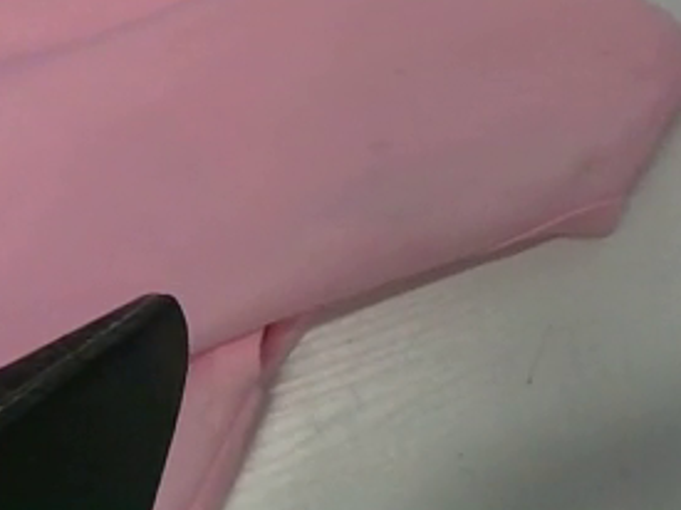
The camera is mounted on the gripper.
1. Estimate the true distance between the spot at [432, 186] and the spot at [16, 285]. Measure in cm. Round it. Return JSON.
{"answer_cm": 14}
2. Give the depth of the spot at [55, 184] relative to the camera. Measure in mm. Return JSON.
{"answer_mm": 351}
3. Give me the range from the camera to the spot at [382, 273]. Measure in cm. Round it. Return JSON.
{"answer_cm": 32}
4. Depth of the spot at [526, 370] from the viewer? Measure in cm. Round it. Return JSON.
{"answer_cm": 33}
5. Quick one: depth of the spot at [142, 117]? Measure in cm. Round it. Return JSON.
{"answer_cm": 35}
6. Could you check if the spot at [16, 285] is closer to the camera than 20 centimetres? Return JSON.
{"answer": false}
